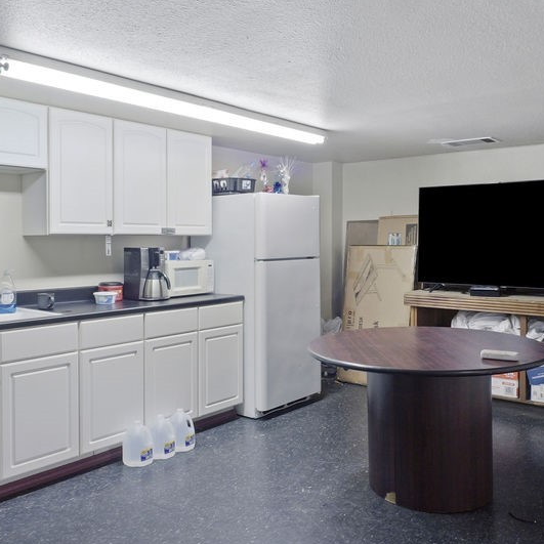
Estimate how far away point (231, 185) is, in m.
4.375
